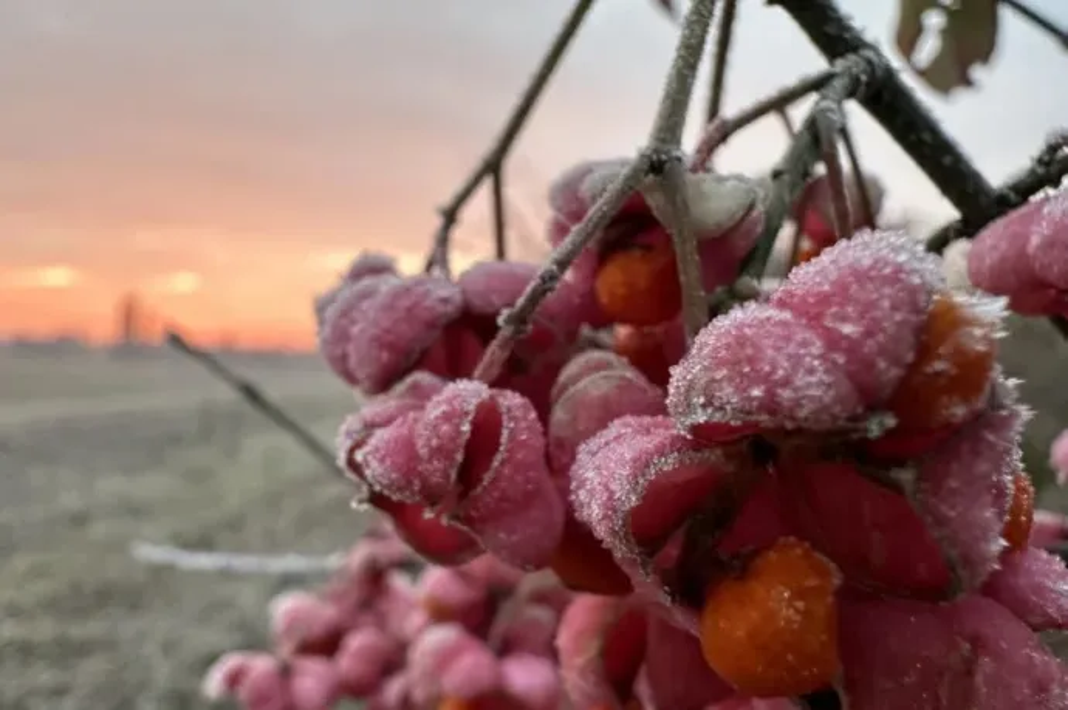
Give me the range from the camera to the red berry located at <774, 624>. Tell me briefly.
=> Looks like 3.3 inches.
How far from the camera would you say the thin branch located at <557, 269> is? Tell me briefly.
=> It's about 3.7 inches away.
What distance separates the frosted pink husk located at <641, 492> from the camera? Tell me briefly.
=> 3.2 inches or so.
I'm wondering how far the thin branch located at <557, 269> is from the frosted pink husk located at <641, 492>. Tell me briefly.
=> I get 0.6 inches.
Roughly how far is point <584, 554> from the red berry located at <774, 624> in the actual scene? Tell me briefly.
=> I'd say 0.6 inches.
